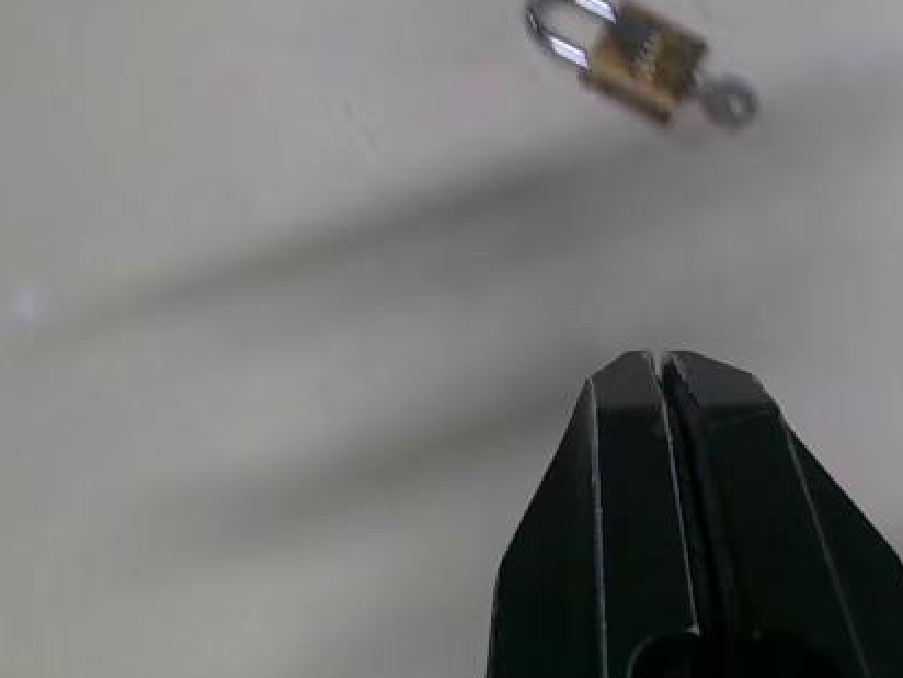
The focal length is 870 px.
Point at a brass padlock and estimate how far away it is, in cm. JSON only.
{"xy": [645, 55], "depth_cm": 20.0}
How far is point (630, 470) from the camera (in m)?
0.070
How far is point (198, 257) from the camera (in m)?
0.164
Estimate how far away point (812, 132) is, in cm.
20.2
